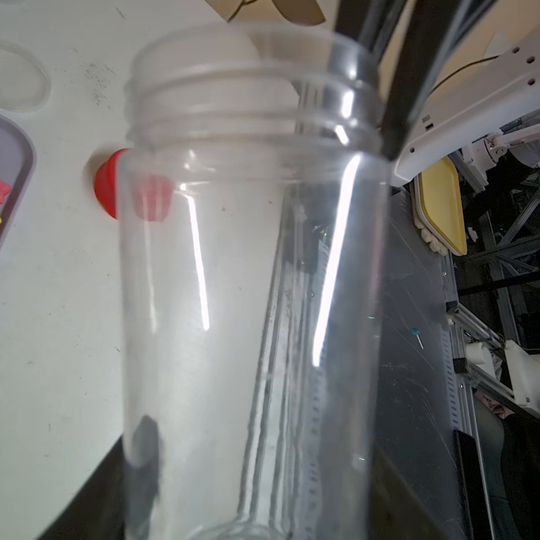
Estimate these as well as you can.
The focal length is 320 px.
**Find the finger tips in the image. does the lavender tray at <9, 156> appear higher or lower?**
Higher.

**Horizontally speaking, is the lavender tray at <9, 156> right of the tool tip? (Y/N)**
N.

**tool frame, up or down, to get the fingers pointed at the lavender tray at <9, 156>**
Up.

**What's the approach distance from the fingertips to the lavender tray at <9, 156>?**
22.5cm.

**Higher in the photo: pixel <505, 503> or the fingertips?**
The fingertips.

